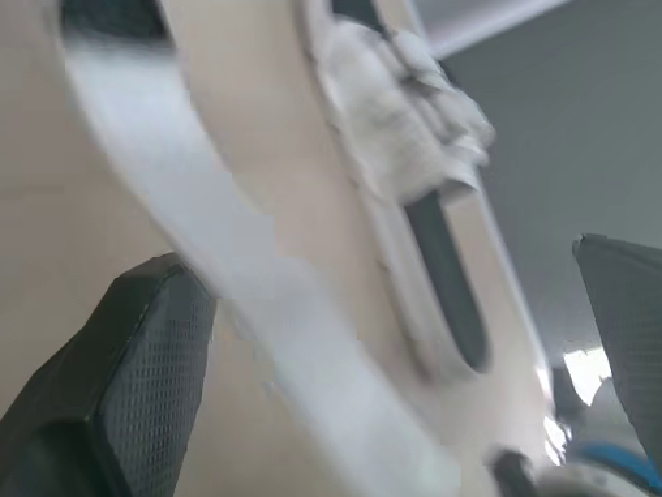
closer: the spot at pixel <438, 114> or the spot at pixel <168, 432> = the spot at pixel <168, 432>
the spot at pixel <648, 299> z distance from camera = 8 centimeters
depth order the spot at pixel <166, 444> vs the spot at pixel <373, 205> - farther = the spot at pixel <373, 205>
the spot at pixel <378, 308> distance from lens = 26 centimeters
